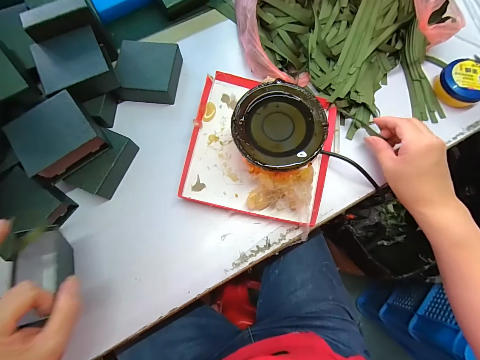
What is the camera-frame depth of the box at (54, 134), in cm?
31.8
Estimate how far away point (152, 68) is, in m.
0.368
